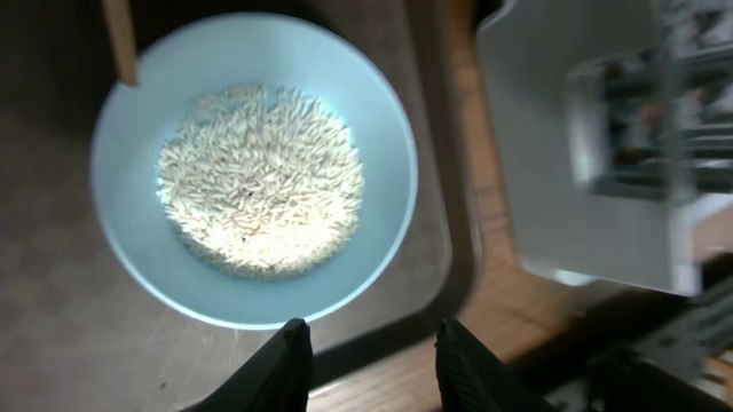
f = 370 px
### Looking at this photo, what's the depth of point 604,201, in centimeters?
About 18.0 centimetres

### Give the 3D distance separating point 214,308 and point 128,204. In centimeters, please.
About 5.1 centimetres

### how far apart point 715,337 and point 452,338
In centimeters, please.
About 35.8 centimetres

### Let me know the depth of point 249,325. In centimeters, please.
About 14.3 centimetres

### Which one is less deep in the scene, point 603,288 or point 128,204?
Point 128,204

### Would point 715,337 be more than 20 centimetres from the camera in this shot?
Yes

